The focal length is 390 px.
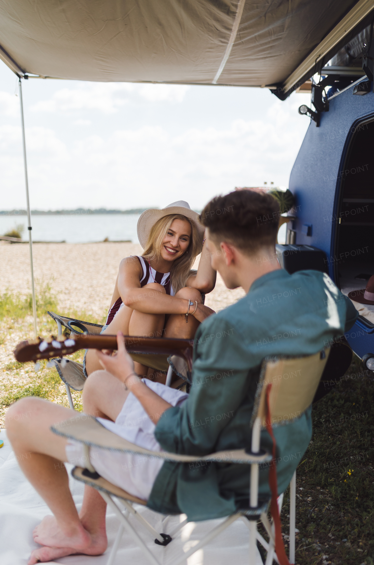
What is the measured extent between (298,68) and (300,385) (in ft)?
10.5

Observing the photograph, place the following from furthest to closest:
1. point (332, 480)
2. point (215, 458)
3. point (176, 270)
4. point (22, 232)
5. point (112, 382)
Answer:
1. point (22, 232)
2. point (176, 270)
3. point (332, 480)
4. point (112, 382)
5. point (215, 458)

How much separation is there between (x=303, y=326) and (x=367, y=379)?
289 cm

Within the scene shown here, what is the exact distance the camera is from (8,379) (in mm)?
3611

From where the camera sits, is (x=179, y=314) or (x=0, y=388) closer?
(x=179, y=314)

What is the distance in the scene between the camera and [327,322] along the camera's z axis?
1144 mm

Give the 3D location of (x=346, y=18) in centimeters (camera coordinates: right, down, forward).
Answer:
(104, -172, 254)

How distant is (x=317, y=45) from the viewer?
298cm

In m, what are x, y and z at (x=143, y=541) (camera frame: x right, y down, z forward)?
(-0.20, 1.18, 1.78)

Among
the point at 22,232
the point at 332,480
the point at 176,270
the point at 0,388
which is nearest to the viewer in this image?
the point at 332,480

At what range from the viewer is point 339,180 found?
3.29 metres

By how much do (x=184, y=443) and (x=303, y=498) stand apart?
54.6 inches

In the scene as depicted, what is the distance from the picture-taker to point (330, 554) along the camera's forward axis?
5.68 feet

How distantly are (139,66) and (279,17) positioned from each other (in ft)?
4.26

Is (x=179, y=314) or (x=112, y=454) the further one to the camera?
(x=179, y=314)

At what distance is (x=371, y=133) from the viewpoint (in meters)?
4.46

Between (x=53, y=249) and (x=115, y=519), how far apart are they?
51.0 ft

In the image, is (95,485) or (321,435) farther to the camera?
(321,435)

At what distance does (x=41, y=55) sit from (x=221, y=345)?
10.1 ft

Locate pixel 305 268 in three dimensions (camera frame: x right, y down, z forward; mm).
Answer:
(1076, -131, 3541)

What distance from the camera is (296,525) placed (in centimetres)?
193

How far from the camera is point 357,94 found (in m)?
2.77

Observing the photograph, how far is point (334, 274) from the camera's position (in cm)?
345
